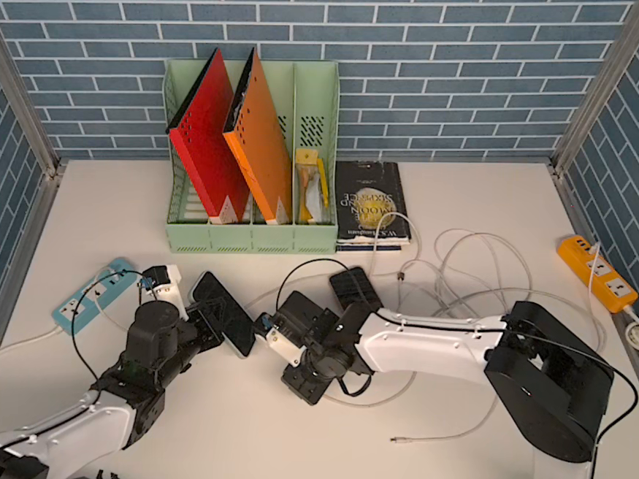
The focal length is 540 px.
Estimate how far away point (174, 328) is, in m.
0.688
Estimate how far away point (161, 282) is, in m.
0.787
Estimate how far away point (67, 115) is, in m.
1.176
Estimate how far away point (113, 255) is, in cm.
106.0
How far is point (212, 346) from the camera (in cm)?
79.0
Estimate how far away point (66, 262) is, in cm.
105.5
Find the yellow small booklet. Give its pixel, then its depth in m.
(313, 179), 1.150 m
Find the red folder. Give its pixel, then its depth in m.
(196, 129), 0.885 m
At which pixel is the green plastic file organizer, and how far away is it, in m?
(304, 96), 1.090 m
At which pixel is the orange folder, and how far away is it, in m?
(252, 131), 0.892 m
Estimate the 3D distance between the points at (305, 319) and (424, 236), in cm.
46.7
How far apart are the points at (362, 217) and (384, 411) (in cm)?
38.2
